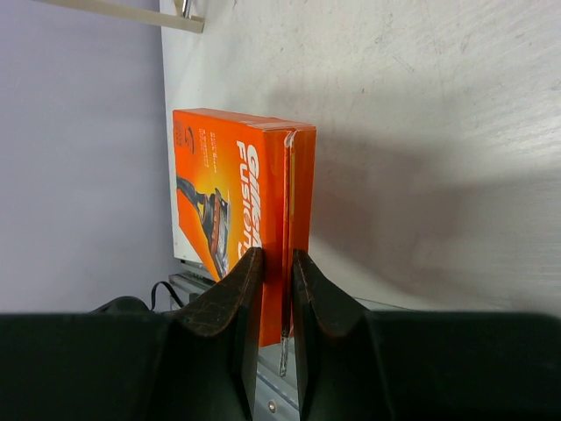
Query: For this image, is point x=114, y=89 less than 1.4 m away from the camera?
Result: yes
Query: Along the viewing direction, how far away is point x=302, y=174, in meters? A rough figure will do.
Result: Approximately 0.13 m.
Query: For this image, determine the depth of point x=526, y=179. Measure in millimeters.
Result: About 124 mm.
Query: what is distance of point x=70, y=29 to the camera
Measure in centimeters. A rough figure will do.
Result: Approximately 67 cm.
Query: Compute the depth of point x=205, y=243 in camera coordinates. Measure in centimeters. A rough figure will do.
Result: Roughly 23 cm.
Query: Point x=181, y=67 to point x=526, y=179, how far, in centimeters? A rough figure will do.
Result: Estimated: 58 cm.
